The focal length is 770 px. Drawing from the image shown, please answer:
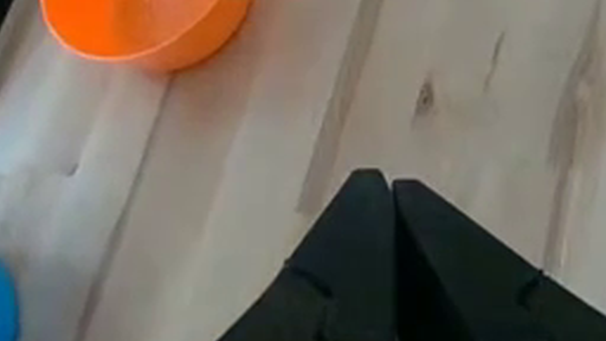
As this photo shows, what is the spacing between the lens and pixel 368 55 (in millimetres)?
386

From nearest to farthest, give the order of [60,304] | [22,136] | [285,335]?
[285,335] → [60,304] → [22,136]

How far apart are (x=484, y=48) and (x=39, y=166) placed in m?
0.253

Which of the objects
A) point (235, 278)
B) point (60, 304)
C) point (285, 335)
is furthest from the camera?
point (60, 304)

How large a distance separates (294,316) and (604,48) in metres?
0.319

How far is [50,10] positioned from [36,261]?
13.4 centimetres

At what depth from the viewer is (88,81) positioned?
443mm

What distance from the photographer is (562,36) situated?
354 millimetres

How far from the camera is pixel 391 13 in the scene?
388 millimetres

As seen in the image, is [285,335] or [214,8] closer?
[285,335]

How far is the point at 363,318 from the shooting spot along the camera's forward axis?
0.221 ft

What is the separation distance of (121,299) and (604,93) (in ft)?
0.828

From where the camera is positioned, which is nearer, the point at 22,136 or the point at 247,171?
the point at 247,171

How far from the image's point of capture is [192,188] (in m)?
0.400

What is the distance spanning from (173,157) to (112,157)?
38 millimetres

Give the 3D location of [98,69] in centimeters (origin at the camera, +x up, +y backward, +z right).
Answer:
(5.9, -44.3, -11.8)

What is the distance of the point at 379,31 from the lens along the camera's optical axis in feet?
1.273

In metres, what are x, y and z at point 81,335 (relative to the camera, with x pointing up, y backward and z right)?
(-0.080, -0.397, -0.110)

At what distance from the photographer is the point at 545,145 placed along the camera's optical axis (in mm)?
343

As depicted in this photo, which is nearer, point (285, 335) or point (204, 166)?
point (285, 335)

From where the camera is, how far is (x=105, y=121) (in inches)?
16.95

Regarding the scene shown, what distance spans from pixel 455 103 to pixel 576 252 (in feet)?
0.286

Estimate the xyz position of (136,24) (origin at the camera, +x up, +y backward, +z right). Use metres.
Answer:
(0.085, -0.442, -0.097)
